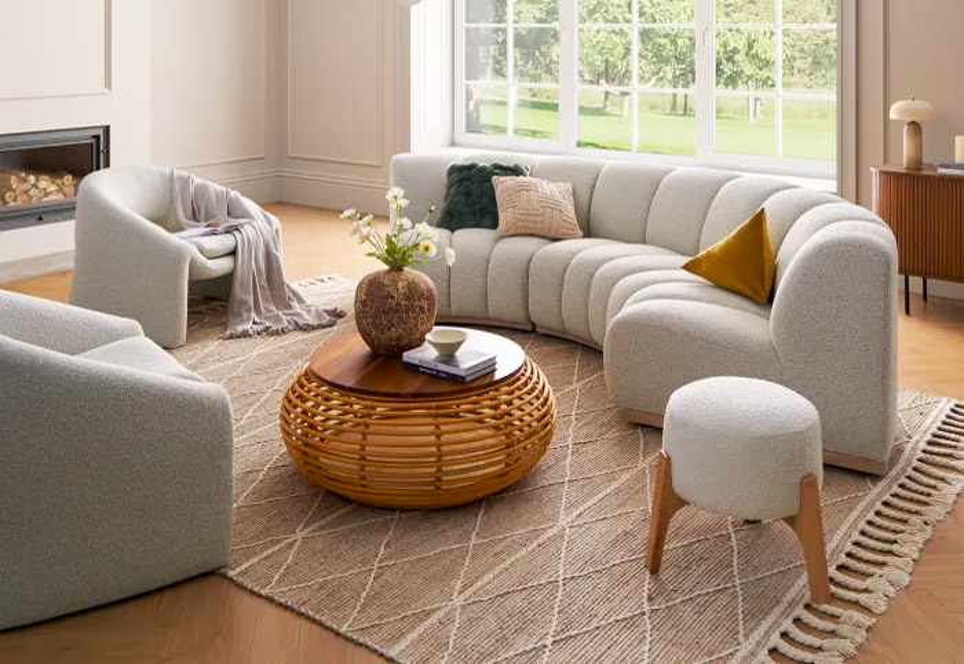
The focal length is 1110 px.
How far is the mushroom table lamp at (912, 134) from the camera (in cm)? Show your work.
Edge pixels: (922, 100), (905, 169)
True size ≈ 36.7 cm
Apparent size = √((922 − 905)² + (169 − 100)²) = 71 px
Depth = focal length × true size / apparent size = 1110 × 36.7 / 71 = 573.8 cm
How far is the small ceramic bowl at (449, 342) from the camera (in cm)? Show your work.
Edge pixels: (425, 338), (467, 338)
True size ≈ 13.8 cm
Apparent size = 467 − 425 = 42 px
Depth = focal length × true size / apparent size = 1110 × 13.8 / 42 = 364.7 cm
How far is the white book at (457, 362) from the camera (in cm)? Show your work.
Edge pixels: (403, 354), (496, 364)
True size ≈ 30.4 cm
Apparent size = √((496 − 403)² + (364 − 354)²) = 94 px
Depth = focal length × true size / apparent size = 1110 × 30.4 / 94 = 359.0 cm
